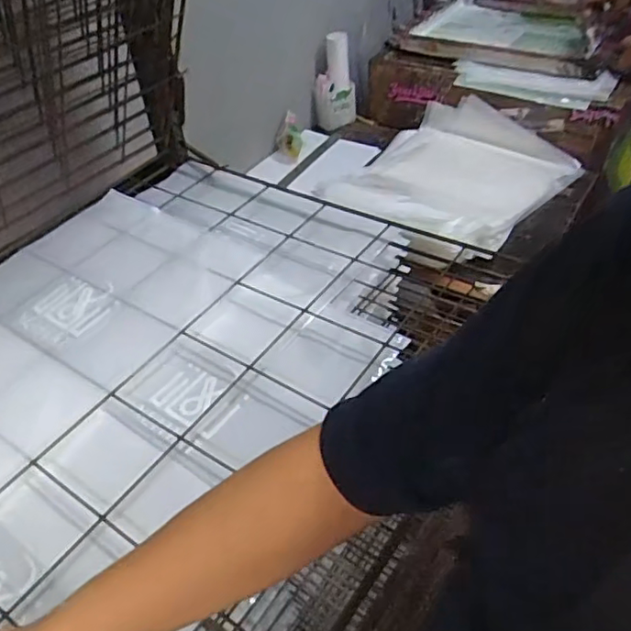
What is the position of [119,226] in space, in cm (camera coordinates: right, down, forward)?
(-26.9, -12.2, 84.0)

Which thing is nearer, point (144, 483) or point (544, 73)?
point (144, 483)

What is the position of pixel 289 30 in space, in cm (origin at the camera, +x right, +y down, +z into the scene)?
(-6.1, -66.5, 142.6)

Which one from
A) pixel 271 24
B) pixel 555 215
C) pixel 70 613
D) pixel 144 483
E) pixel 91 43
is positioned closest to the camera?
pixel 70 613

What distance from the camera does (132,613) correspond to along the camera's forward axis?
39.3cm

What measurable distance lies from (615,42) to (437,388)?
0.993 metres

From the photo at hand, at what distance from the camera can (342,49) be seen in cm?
139.0

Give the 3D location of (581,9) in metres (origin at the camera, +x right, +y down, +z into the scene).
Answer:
(0.583, -0.671, 1.341)

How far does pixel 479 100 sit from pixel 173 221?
81.7 cm

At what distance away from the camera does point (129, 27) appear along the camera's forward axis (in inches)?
30.72

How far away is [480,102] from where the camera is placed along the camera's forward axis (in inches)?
52.27

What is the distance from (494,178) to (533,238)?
175mm

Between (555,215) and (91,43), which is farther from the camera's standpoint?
(555,215)

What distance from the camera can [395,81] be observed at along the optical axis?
1.360m

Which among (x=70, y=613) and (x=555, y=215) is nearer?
(x=70, y=613)

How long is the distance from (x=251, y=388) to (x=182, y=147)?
0.493 m

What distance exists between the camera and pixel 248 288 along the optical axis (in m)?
0.734

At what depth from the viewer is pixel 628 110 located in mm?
1190

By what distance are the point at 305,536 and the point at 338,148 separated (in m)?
1.169

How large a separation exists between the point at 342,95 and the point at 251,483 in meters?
1.235

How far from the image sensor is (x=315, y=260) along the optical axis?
77.2cm

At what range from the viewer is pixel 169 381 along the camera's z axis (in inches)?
25.89

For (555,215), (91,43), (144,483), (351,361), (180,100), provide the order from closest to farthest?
(144,483), (351,361), (91,43), (180,100), (555,215)
